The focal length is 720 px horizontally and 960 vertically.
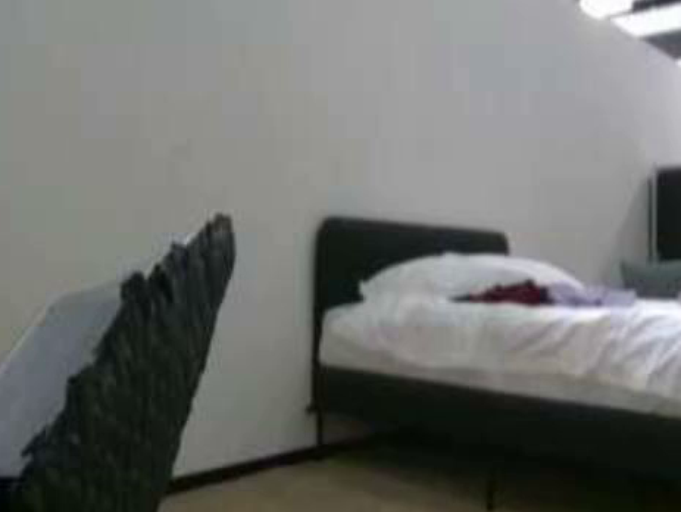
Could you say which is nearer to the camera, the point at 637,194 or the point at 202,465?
the point at 202,465

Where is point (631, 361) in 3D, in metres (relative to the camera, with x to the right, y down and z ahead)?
(0.891, 0.242, 2.074)

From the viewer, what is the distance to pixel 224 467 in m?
2.913

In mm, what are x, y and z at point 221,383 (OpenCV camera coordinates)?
(-444, 369, 2910)

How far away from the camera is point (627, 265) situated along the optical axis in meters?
5.121

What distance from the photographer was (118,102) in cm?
270.8

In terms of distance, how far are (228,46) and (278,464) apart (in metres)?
1.307

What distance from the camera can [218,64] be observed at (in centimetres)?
296.8

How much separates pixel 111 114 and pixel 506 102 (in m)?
2.352

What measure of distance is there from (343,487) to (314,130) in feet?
3.903

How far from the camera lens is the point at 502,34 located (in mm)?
4173

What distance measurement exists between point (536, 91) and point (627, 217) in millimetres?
1345

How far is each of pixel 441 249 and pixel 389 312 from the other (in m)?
0.792

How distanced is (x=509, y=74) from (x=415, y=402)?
6.685ft

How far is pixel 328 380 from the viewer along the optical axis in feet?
10.362

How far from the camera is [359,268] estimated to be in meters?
3.309

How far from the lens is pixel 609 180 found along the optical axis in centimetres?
500.6

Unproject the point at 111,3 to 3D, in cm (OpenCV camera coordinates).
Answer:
(-79.1, -67.3, 270.3)

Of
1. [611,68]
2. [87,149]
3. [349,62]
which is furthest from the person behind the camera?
[611,68]

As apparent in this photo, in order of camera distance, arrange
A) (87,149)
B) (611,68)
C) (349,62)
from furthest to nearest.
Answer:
(611,68) > (349,62) > (87,149)

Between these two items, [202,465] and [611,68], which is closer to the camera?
[202,465]

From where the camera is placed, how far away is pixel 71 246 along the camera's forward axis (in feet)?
8.487
